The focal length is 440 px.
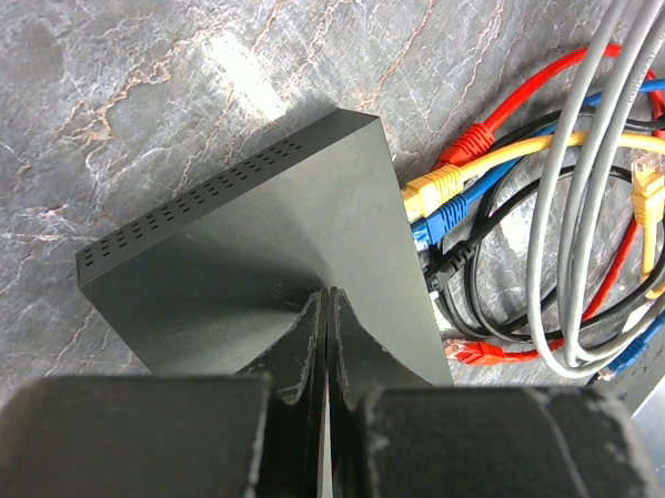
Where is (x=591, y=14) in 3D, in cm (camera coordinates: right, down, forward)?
(12.3, -11.1, 20.3)

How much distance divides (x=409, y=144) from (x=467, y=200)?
3.5cm

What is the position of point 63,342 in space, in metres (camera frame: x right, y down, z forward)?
(-0.086, 0.030, 0.139)

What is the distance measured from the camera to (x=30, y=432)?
0.101 ft

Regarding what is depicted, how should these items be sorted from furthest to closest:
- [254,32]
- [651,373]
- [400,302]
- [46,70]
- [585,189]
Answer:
[651,373], [585,189], [400,302], [254,32], [46,70]

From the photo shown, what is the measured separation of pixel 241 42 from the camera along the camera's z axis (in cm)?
13.2

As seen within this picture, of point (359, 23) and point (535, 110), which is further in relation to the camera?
point (535, 110)

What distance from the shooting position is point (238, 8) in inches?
5.03

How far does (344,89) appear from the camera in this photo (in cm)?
15.5

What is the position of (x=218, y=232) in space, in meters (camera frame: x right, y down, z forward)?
(-0.033, -0.005, 0.124)

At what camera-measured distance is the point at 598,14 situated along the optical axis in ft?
0.674

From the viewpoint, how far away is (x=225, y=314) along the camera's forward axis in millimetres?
135

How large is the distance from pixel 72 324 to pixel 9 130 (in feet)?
0.200

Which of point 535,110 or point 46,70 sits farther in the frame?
point 535,110

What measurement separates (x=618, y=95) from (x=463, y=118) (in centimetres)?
6.1

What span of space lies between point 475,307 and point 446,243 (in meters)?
0.044

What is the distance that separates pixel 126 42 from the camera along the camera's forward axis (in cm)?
11.7

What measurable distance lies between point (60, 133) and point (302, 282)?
0.269 feet

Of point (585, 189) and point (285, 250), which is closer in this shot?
point (285, 250)

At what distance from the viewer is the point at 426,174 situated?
6.84 inches

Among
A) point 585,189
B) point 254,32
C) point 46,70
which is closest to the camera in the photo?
point 46,70

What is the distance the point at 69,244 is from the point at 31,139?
32 millimetres

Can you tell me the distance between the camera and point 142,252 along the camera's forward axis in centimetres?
11.6
